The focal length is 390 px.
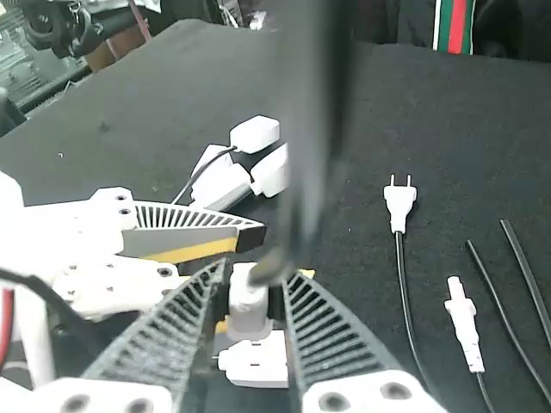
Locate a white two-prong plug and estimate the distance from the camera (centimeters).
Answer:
(245,301), 11.5 centimeters

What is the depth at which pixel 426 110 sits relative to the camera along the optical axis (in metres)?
0.370

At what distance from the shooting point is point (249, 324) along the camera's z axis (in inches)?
4.79

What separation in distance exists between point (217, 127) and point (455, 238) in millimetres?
264

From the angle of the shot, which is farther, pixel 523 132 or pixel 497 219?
pixel 523 132

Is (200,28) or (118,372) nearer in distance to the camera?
(118,372)

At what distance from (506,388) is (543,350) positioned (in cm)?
3.3

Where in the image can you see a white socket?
(256,362)

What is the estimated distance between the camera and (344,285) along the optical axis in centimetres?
27.6

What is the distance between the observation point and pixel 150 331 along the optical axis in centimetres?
9.1

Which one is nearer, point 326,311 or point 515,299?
point 326,311

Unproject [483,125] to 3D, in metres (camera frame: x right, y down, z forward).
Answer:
(0.186, -0.066, 0.342)

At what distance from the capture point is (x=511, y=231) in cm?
27.2

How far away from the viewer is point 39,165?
0.461 meters

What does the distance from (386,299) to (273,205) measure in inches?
4.92

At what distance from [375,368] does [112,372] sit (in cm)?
5.4

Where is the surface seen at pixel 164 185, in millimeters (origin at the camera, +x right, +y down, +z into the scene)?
(-106, -15, 388)

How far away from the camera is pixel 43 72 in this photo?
1830 mm

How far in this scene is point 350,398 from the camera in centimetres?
7.3
